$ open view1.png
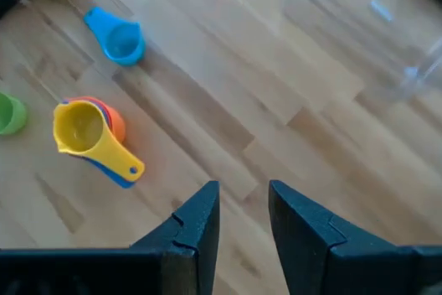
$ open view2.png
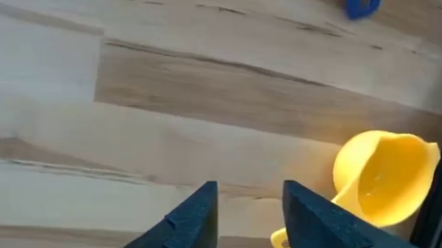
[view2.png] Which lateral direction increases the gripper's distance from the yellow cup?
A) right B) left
B
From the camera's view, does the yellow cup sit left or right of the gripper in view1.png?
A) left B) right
A
